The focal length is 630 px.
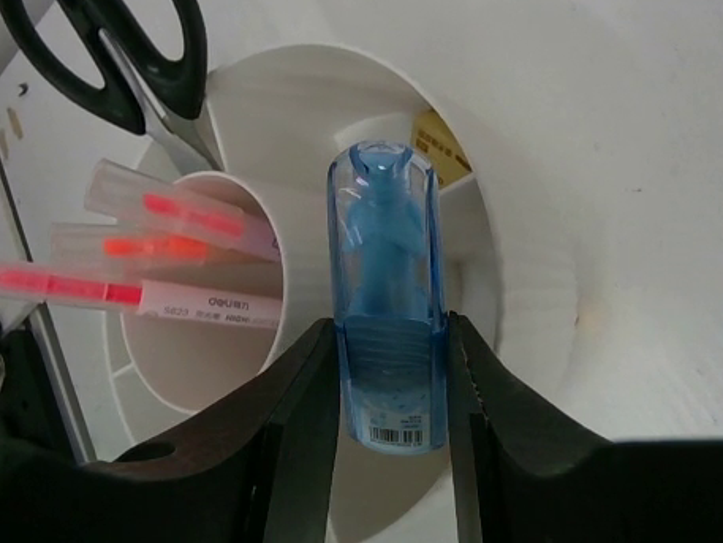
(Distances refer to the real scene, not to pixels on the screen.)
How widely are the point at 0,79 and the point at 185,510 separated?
0.504 metres

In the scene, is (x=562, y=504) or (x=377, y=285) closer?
(x=562, y=504)

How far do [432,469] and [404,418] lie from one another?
0.018 m

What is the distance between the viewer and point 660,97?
0.211 meters

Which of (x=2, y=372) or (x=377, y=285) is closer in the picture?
(x=377, y=285)

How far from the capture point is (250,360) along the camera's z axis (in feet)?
0.620

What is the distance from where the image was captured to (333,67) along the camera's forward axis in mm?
191

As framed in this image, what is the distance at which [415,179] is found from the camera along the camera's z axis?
118 millimetres

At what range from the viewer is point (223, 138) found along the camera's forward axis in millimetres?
198

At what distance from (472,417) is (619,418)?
6.01 inches

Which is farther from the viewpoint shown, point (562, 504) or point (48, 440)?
point (48, 440)

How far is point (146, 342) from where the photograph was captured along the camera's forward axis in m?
0.180

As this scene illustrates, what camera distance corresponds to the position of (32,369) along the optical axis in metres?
0.407

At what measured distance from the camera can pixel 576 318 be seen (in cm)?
22.1

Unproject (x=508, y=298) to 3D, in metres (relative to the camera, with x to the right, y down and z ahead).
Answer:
(0.035, 0.006, 0.146)

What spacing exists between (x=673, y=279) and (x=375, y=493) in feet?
0.407

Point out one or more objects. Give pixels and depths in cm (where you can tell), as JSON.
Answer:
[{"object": "blue marker", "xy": [388, 293], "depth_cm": 12.6}, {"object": "eraser", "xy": [443, 159]}, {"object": "tub", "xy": [533, 277], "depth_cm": 16.3}]

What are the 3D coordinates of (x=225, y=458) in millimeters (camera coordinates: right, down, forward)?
(-15, 21, 72)
